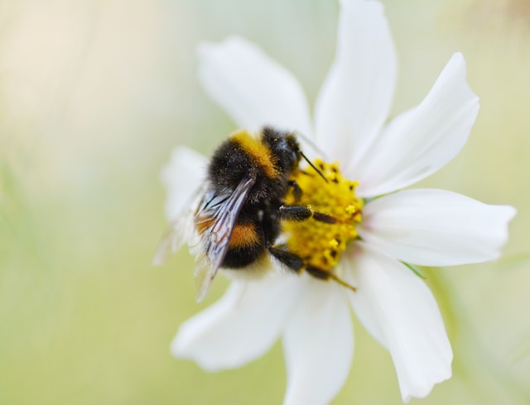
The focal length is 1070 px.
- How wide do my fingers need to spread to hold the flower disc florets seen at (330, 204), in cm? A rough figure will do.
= 1
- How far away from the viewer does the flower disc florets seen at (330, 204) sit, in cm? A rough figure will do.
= 11
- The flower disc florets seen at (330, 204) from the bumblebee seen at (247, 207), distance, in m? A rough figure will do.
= 0.01
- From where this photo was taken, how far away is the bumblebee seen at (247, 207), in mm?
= 105
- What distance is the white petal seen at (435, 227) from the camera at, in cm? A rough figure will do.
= 10
